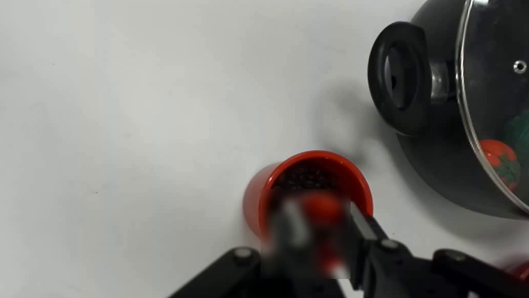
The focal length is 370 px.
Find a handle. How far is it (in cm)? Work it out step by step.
Pixel: (400, 39)
Edge pixels: (399, 22), (399, 133)
Span in pixels = 133 - 22 = 111 px
True span ≈ 7.6 cm
Distance = focal length × true span / span in pixels = 370 × 7.6 / 111 = 25.3 cm
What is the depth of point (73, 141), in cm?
31.7
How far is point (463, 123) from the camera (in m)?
0.280
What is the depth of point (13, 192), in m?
0.308
